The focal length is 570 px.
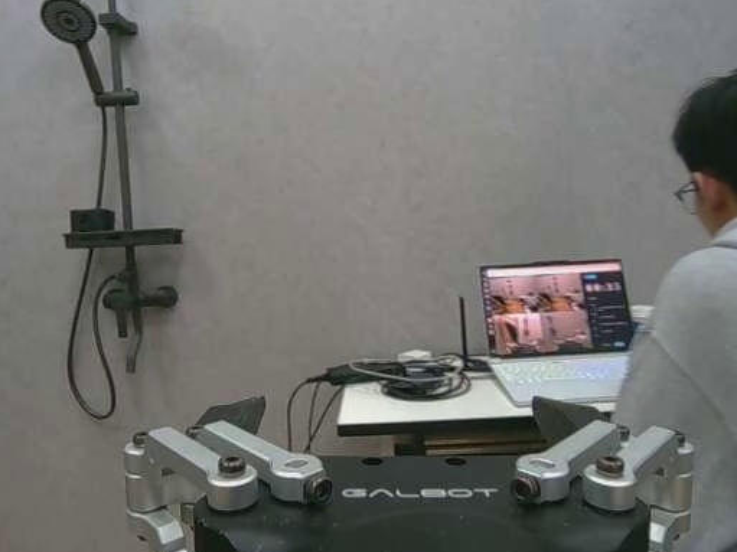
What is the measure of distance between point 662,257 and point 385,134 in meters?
0.824

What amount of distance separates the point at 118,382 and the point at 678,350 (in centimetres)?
145.0

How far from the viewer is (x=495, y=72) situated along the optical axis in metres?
1.506

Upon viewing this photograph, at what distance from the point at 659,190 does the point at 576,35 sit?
0.475 metres

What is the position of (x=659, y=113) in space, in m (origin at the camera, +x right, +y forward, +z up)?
(0.783, 1.507, 0.439)

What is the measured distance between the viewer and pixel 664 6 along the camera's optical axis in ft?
4.879

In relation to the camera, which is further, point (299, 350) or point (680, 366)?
point (299, 350)

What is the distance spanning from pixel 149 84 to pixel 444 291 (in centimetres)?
97.8

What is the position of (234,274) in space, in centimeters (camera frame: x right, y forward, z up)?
(-36.7, 155.6, 0.4)

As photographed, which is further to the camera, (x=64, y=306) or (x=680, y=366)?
(x=64, y=306)

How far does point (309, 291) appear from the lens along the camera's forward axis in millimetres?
1556

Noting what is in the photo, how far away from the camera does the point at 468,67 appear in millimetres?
1506

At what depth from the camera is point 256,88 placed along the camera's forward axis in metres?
1.520

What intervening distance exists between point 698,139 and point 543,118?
86.4cm

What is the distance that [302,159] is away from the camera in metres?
1.531

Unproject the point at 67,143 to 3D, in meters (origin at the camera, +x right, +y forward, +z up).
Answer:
(-0.820, 1.538, 0.361)

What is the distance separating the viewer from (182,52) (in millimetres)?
1517

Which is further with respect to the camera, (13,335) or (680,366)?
(13,335)

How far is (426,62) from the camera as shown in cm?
150.7

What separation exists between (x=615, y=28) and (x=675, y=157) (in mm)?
381

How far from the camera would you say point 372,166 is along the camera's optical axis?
1529 mm
